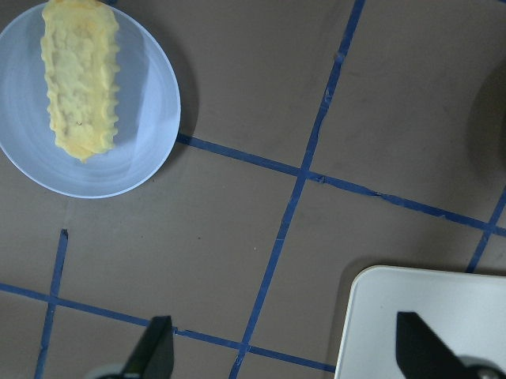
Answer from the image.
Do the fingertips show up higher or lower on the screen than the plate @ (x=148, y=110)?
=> Lower
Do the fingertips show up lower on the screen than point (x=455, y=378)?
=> Nope
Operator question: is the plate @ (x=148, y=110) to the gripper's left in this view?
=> Yep
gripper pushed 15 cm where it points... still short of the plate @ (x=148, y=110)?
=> Yep
